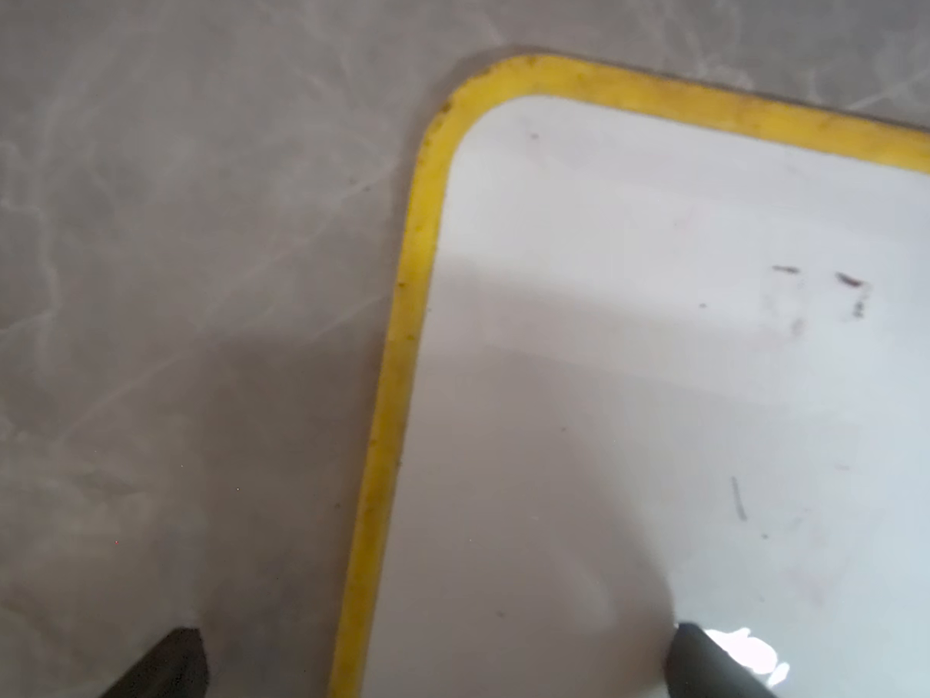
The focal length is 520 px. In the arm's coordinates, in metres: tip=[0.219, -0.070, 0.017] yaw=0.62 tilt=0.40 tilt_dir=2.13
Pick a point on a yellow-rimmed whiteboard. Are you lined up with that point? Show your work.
Yellow-rimmed whiteboard: at (792, 353)
Where the gripper would land: (435, 642)
Gap right in the image ≈ 0.065 m
Gap up in the image ≈ 0.052 m
Image right, in the arm's axes = (cos(yaw), sin(yaw)) = (cos(0.62), sin(0.62)) = (0.814, 0.581)
Image up, in the arm's axes = (-sin(yaw), cos(yaw)) = (-0.581, 0.814)
Move = gap right × image right + gap up × image up = 0.065 × (0.814, 0.581) + 0.052 × (-0.581, 0.814) = (0.023, 0.080) m
New position = tip + move = (0.219, -0.070) + (0.023, 0.080) = (0.242, 0.010) m
Distance to move = √(0.023² + 0.080²) = 0.083 m
Lined up (within 0.02 m)? 0.083 ≥ 0.02, so no
